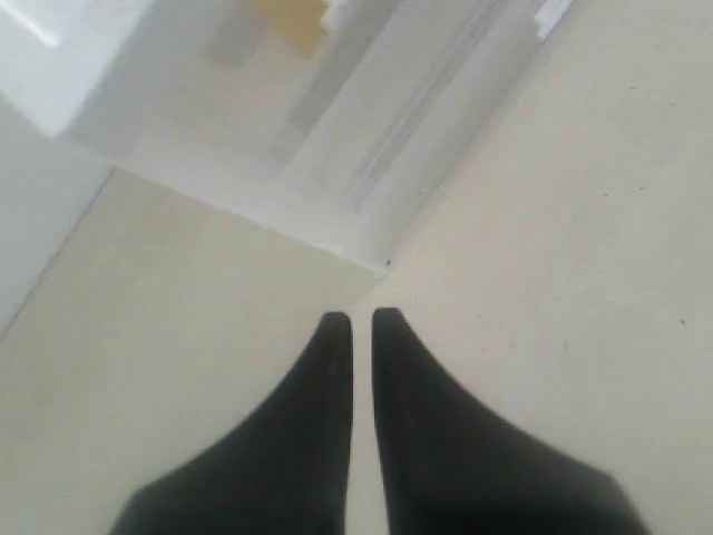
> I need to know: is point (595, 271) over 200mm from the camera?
yes
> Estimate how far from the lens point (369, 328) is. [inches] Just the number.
14.1
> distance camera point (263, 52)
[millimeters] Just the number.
197
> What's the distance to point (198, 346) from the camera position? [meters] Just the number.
0.408
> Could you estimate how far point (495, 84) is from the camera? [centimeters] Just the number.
34.2
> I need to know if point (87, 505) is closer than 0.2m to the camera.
no
